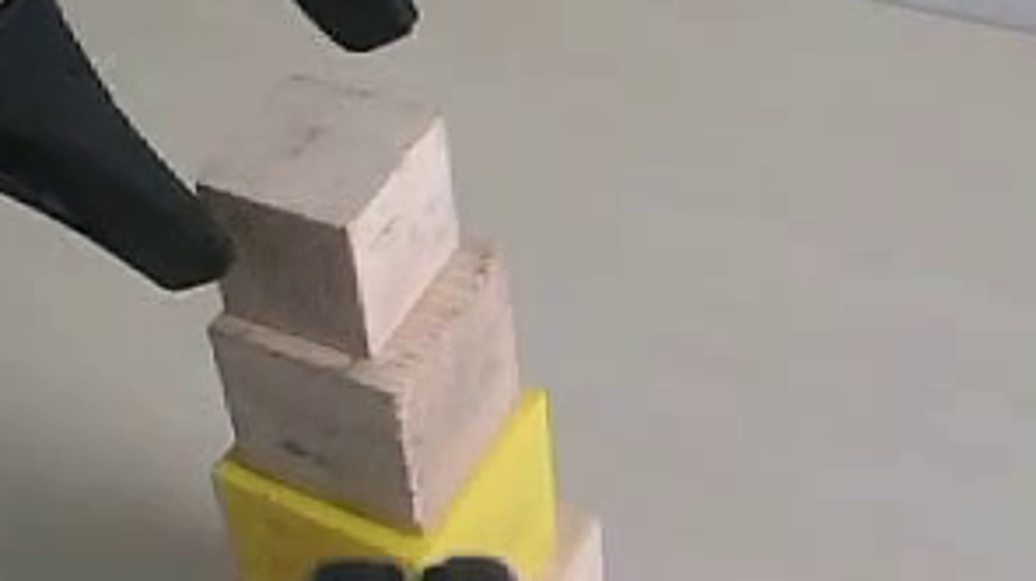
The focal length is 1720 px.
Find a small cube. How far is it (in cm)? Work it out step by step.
Position in the image: (383, 435)
Edge pixels: (237, 447), (516, 367)
Size in the image = sqrt((516 - 237)**2 + (447 - 367)**2) = 290 px
Physical size ~ 6.8 cm
Distance from the camera = focal length * physical size / size in the image = 1720 * 6.8 / 290 = 40.3 cm
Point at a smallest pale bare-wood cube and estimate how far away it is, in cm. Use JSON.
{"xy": [337, 204], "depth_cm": 34.8}
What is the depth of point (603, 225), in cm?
66.5
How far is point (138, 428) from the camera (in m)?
0.609
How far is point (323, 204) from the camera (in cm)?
34.9
